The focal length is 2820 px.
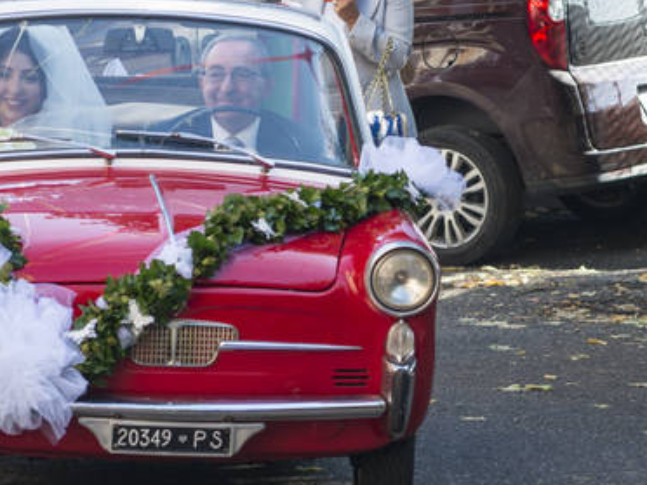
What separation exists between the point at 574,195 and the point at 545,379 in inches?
260

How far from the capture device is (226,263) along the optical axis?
7769 mm

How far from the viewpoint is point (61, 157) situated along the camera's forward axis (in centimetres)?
882

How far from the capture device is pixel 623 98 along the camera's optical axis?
16.4 meters

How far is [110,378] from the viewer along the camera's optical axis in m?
7.59

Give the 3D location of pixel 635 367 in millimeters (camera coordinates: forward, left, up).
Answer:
(12620, -1393, -559)

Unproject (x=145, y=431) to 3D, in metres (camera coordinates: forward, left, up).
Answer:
(7.57, 0.48, -0.51)

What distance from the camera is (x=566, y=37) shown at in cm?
1608

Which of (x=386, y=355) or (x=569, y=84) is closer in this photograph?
(x=386, y=355)

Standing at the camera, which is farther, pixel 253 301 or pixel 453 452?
pixel 453 452

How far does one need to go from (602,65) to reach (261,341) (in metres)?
8.98

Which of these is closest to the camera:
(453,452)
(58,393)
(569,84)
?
(58,393)

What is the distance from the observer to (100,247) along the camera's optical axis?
7.79 metres

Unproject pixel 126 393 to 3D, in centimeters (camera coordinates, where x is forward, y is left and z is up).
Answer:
(761, 53, -41)

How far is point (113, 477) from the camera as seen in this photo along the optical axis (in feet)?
30.9

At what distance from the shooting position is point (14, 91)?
9062mm

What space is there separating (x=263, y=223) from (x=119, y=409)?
0.76 metres

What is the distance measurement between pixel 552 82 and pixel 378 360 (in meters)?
8.50

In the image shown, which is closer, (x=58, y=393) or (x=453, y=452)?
(x=58, y=393)

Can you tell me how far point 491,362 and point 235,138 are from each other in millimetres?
3917

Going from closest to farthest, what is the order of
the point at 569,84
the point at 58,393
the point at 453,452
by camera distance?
the point at 58,393, the point at 453,452, the point at 569,84

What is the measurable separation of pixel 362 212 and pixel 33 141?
4.28 ft

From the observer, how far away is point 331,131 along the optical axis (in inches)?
364
